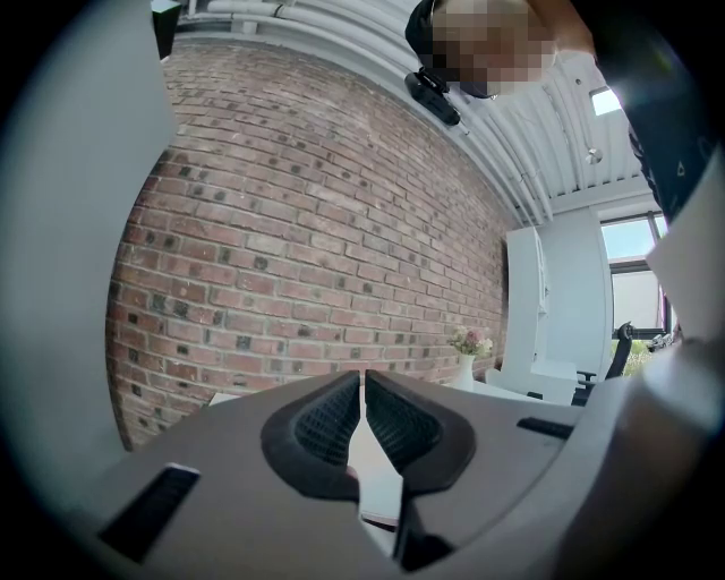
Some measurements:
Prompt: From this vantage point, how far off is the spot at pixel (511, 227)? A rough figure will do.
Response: 159 centimeters

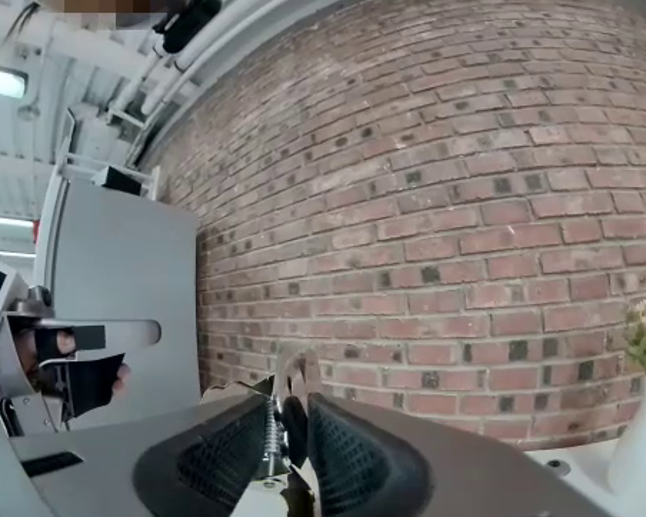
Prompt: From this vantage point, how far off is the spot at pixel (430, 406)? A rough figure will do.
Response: 43 centimeters

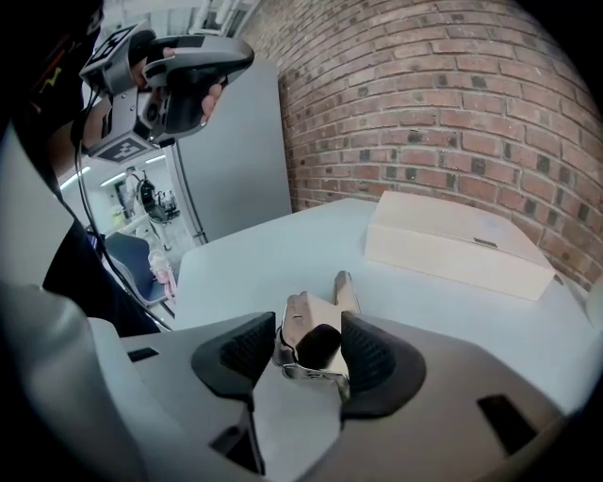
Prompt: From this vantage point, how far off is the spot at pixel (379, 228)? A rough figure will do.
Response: 18 centimeters

